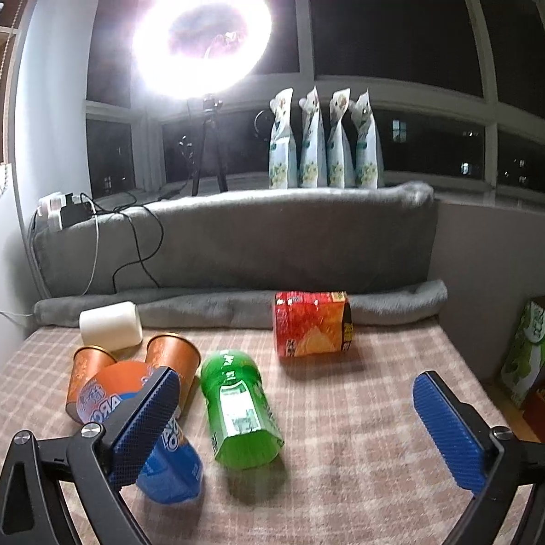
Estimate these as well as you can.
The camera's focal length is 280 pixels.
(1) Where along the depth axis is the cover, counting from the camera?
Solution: Approximately 19.8 centimeters.
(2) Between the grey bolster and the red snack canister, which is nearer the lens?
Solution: The red snack canister.
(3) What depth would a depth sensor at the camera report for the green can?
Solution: Maybe 21.3 centimeters.
